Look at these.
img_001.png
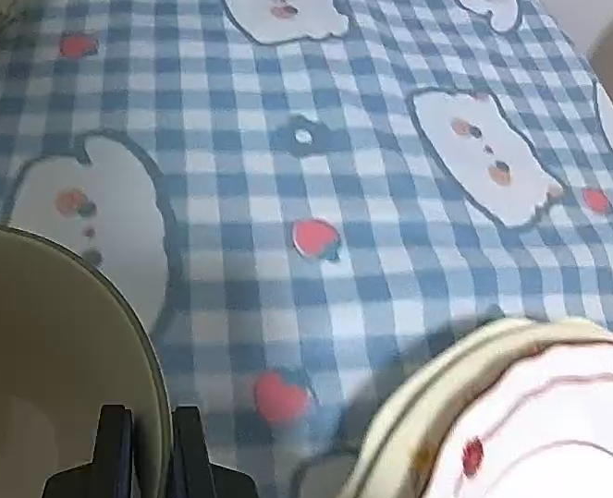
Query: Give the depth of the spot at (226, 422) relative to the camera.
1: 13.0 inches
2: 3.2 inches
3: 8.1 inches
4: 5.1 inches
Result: 3
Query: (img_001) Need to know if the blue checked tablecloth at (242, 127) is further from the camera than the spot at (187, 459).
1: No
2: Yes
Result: 2
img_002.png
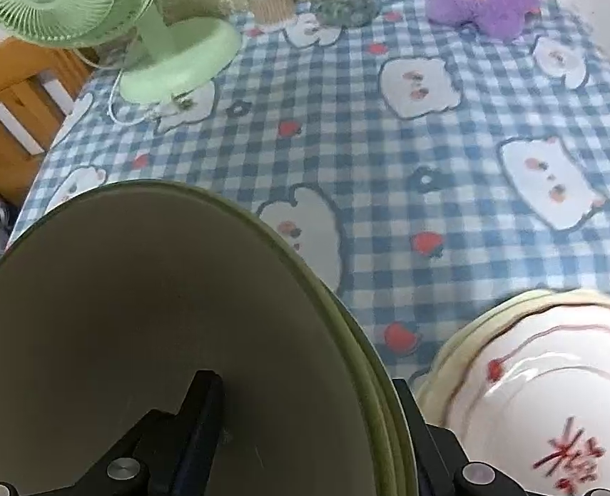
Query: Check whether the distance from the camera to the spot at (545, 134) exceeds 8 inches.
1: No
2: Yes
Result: 2
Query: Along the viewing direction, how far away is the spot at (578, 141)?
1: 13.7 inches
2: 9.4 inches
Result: 1
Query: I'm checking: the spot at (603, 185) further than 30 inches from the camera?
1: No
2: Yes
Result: 1
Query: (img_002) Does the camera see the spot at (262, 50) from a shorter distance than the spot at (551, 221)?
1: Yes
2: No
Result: 2
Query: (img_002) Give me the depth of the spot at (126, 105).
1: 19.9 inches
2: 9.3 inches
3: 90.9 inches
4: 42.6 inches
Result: 1
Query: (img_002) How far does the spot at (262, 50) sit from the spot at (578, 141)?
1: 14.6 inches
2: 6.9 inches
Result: 1
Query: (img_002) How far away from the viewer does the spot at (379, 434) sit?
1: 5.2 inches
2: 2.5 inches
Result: 2
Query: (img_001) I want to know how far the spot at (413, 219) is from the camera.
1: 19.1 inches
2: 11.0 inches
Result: 2
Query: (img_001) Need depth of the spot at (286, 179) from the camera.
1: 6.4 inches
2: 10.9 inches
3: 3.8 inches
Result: 2
